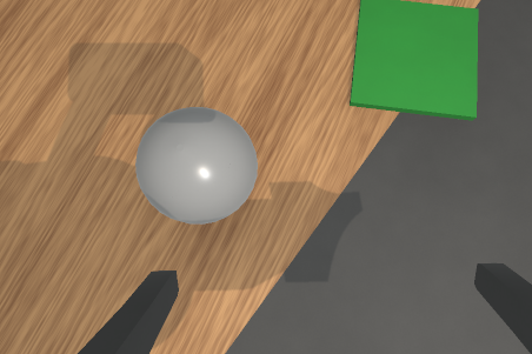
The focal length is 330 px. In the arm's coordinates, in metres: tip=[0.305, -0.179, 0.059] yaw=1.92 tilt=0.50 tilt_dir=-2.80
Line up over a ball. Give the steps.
Ball: at (197, 165)
Going straight down, the gripper lands at: (312, 267)
Gap right in the picture ~ -0.049 m
Gap up in the picture ~ 0.044 m
Picture right, in the arm's axes = (cos(yaw), sin(yaw)) = (cos(1.92), sin(1.92)) = (-0.342, 0.940)
Picture up, in the arm's axes = (-sin(yaw), cos(yaw)) = (-0.940, -0.342)
Move = gap right * picture right + gap up * picture up = -0.049 * (-0.342, 0.940) + 0.044 * (-0.940, -0.342) = (-0.025, -0.061) m
New position = tip + move = (0.305, -0.179) + (-0.025, -0.061) = (0.280, -0.240) m
Length of the move = sqrt((-0.025)**2 + (-0.061)**2) = 0.066 m
Lined up before moving (within 0.02 m)? 0.066 >= 0.02, so no
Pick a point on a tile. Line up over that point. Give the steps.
Tile: at (416, 58)
Going straight down, the gripper lands at: (312, 267)
Gap right in the picture ~ 0.069 m
Gap up in the picture ~ 0.124 m
Picture right, in the arm's axes = (cos(yaw), sin(yaw)) = (cos(1.92), sin(1.92)) = (-0.342, 0.940)
Picture up, in the arm's axes = (-sin(yaw), cos(yaw)) = (-0.940, -0.342)
Move = gap right * picture right + gap up * picture up = 0.069 * (-0.342, 0.940) + 0.124 * (-0.940, -0.342) = (-0.140, 0.022) m
New position = tip + move = (0.305, -0.179) + (-0.140, 0.022) = (0.165, -0.157) m
Length of the move = sqrt((-0.140)**2 + 0.022**2) = 0.142 m
Lined up before moving (within 0.02 m)? 0.142 >= 0.02, so no
